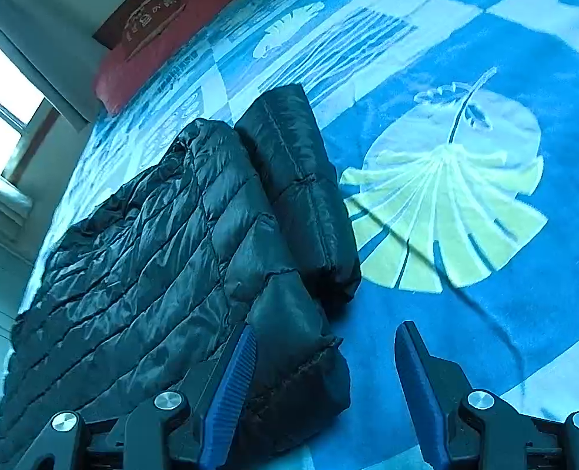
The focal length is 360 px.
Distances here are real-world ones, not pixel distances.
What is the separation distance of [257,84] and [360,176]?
26.2 cm

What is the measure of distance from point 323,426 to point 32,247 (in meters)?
2.732

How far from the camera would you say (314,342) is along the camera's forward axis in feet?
0.405

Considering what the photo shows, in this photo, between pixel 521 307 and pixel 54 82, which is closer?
pixel 521 307

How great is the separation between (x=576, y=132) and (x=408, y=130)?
0.323ft

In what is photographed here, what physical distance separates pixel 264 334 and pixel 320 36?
365 millimetres

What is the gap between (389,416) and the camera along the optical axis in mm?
121

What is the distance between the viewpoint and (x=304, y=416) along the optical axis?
126mm

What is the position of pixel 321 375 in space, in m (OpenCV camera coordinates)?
(0.011, 0.049, 0.120)

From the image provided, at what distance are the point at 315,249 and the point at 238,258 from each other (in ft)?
0.123

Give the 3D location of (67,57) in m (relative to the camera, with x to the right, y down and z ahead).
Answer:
(-1.144, -0.890, 1.409)

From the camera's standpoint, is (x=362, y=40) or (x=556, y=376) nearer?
(x=556, y=376)

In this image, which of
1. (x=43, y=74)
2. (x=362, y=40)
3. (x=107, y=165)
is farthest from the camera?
(x=43, y=74)

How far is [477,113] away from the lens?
170 millimetres

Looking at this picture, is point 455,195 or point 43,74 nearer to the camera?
point 455,195

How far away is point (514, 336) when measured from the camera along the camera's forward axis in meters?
0.107

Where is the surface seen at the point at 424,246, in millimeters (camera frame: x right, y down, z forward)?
(60, 5, 153)

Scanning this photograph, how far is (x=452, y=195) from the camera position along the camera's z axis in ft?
0.510

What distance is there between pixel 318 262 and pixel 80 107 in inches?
76.14

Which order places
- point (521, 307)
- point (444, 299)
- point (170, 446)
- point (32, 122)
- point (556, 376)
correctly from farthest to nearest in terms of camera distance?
point (32, 122) > point (444, 299) > point (521, 307) > point (556, 376) > point (170, 446)

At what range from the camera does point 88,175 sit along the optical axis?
3.184 ft

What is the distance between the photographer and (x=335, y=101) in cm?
26.7

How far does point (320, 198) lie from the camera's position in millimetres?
175
